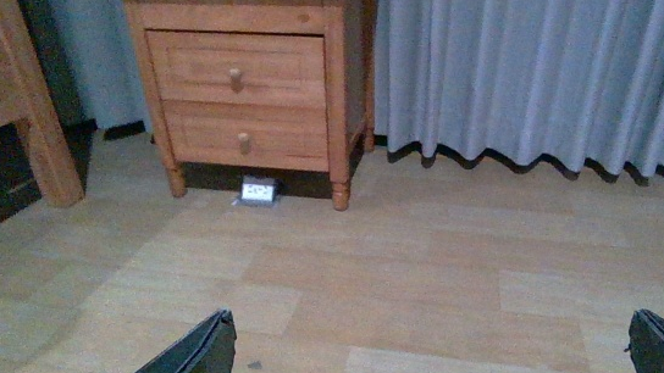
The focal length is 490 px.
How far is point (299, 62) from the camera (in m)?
0.952
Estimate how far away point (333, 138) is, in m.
1.019
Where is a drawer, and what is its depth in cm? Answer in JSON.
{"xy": [260, 70], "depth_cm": 96.9}
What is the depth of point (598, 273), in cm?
99.6
